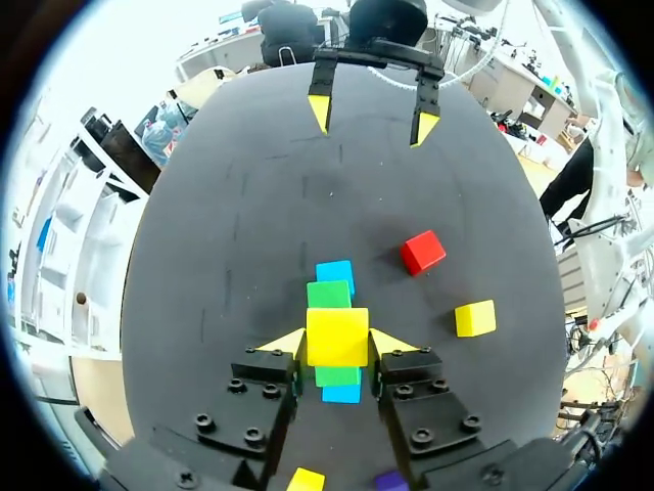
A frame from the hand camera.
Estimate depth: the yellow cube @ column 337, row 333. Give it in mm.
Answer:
It's 101 mm away.
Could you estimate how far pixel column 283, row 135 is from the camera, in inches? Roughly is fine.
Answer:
Close to 12 in.
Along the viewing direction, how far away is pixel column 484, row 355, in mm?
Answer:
About 173 mm.
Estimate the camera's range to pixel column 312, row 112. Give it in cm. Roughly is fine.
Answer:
Close to 32 cm.
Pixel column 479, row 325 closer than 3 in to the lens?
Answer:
Nope
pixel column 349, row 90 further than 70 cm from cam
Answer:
Nope
